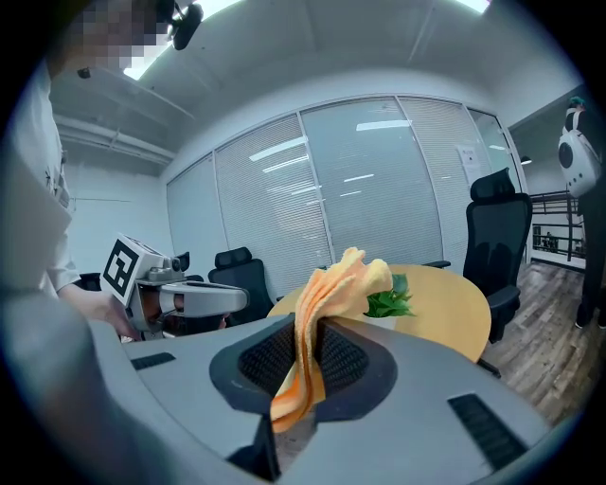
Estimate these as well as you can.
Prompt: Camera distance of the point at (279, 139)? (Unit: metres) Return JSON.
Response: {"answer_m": 1.296}

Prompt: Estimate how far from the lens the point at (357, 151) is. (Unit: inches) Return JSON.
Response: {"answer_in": 46.3}

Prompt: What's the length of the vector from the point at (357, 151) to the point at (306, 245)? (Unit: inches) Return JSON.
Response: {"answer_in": 40.3}

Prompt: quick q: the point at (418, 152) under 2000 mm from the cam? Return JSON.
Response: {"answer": true}

